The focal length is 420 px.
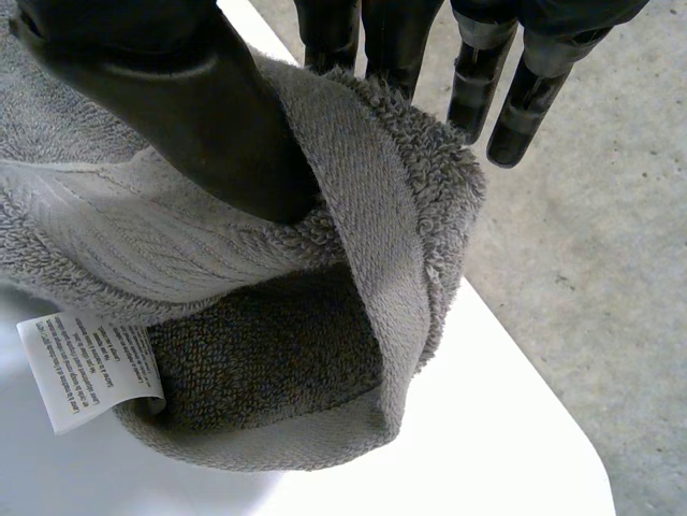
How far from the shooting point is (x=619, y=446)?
1.915ft

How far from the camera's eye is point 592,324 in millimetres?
577

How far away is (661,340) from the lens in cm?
54.4

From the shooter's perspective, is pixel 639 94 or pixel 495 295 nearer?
pixel 639 94

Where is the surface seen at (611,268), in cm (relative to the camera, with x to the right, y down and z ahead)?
(36.1, 1.8, 55.8)

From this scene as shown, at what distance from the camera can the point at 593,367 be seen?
0.585 m

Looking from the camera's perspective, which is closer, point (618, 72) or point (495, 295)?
point (618, 72)

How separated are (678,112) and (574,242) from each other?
0.624 ft

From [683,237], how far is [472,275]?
260 mm

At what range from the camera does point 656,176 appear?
52.2 centimetres

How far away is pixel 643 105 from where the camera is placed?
517mm

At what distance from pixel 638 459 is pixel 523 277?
11.40 inches

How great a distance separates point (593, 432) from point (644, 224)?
0.984 feet

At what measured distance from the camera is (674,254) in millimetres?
525

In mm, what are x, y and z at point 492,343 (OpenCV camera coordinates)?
(209, 122, 578)

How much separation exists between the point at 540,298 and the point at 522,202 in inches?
5.48

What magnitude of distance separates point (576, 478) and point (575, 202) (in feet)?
1.133

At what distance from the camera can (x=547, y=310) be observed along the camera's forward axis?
0.600 meters

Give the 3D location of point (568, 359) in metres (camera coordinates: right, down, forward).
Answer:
(0.325, 0.149, 0.597)

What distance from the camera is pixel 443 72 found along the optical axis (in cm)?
61.6
